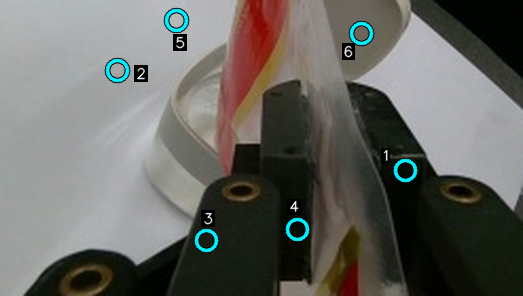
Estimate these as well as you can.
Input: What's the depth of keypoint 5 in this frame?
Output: 37.6 cm.
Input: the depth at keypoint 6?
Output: 23.8 cm.
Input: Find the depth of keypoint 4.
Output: 8.5 cm.
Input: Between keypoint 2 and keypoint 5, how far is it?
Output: 7.0 cm.
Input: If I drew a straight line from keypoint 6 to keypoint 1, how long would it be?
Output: 17.1 cm.
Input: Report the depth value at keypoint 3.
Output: 6.5 cm.
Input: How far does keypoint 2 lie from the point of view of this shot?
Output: 34.1 cm.
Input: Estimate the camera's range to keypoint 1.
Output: 8.2 cm.
